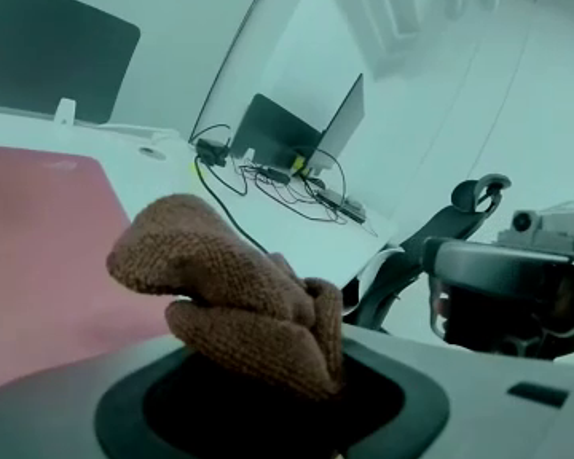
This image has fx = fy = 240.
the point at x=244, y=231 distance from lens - 41.1 centimeters
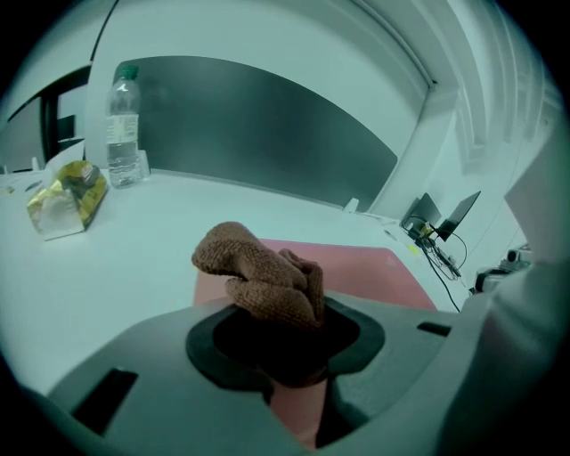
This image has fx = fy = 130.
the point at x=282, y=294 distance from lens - 6.4 centimeters
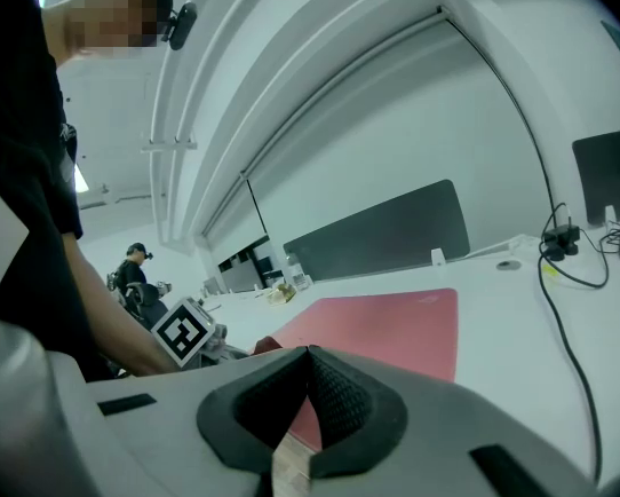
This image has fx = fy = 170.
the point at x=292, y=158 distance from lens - 111.4 centimeters
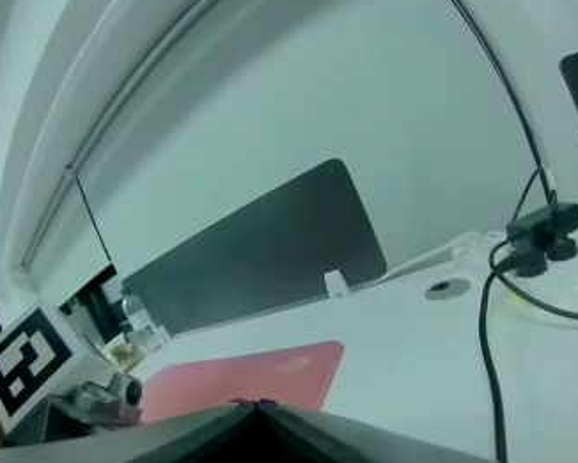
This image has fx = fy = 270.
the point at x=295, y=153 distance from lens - 80.0 centimeters
